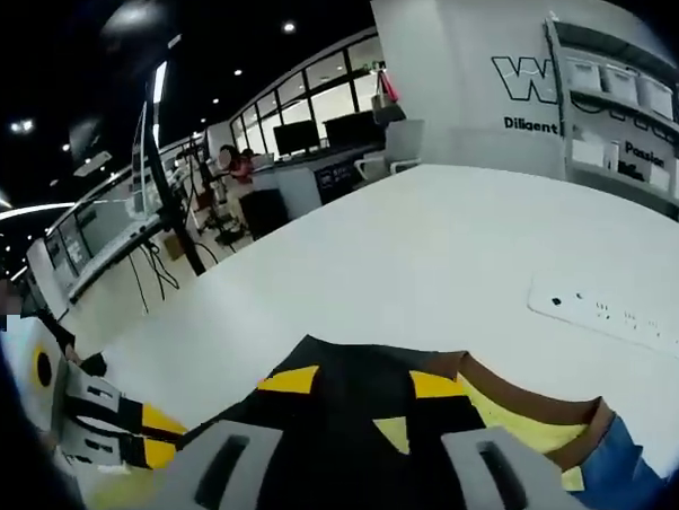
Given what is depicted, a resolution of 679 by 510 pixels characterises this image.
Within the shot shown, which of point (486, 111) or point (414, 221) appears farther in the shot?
point (486, 111)

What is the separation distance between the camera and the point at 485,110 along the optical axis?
1.591 m

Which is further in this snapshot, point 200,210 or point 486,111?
point 200,210

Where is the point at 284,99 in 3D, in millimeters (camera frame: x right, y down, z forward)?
(-1119, -3004, 3815)

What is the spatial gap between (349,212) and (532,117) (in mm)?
2210

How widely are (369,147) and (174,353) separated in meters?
2.289

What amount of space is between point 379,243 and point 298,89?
4423 mm

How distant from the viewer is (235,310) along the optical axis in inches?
10.63

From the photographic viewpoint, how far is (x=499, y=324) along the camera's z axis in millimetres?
162

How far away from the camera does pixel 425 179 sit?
1.956ft

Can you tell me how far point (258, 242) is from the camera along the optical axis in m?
0.453

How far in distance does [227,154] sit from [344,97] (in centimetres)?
192.4

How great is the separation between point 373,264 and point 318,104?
13.284ft

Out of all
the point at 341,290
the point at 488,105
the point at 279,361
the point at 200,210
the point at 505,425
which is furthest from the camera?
the point at 200,210

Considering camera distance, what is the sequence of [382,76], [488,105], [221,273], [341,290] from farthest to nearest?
[382,76] → [488,105] → [221,273] → [341,290]

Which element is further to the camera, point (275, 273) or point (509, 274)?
point (275, 273)

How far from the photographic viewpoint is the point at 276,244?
418 mm

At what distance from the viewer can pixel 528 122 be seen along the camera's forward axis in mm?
1376

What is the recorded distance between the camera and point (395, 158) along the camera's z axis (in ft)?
6.182

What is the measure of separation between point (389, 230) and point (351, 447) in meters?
0.305

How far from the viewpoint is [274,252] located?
0.391 m

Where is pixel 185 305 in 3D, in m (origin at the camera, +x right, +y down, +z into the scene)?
(-0.242, 0.075, 0.309)

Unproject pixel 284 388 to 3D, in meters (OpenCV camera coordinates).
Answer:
(-0.023, 0.052, 0.082)
